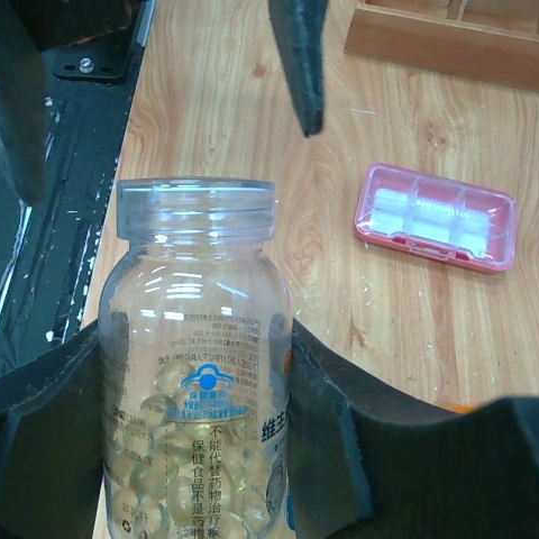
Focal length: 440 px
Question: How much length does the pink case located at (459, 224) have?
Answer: 4.5 in

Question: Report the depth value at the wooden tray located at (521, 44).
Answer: 14.2 in

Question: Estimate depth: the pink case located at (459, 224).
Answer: 13.1 in

